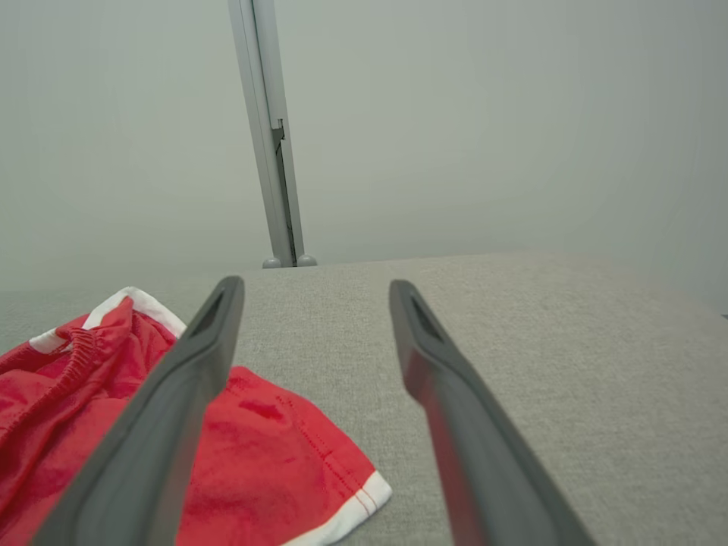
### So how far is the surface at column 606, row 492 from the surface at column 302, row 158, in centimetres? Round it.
Approximately 58 centimetres

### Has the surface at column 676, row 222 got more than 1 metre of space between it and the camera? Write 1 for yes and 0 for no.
0

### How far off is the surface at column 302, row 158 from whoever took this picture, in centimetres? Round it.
Approximately 63 centimetres

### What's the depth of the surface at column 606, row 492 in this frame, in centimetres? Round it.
Approximately 19 centimetres

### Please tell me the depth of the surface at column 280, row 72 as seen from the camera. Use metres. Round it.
Approximately 0.57 metres

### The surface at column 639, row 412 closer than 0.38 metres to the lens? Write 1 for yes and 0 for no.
1

